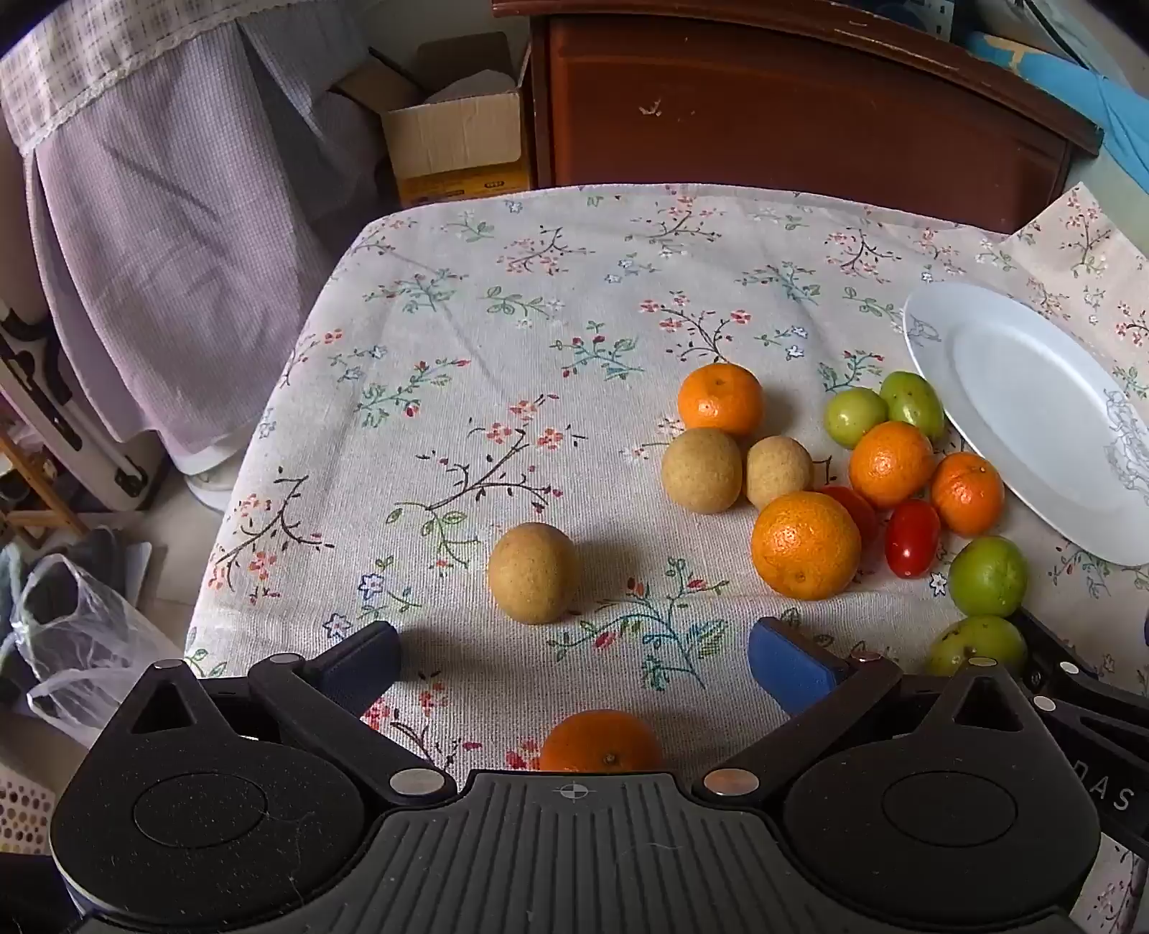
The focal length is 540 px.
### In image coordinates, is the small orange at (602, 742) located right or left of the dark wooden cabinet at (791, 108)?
left

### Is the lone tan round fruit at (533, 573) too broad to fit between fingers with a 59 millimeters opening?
no

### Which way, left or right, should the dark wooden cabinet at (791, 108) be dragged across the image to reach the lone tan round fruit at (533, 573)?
left

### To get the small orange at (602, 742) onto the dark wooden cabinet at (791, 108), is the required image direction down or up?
up

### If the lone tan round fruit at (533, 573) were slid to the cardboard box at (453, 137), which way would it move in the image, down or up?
up

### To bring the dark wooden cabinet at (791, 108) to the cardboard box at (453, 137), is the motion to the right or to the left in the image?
left

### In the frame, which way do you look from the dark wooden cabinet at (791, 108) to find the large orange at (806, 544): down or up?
down

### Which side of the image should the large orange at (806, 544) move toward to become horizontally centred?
left

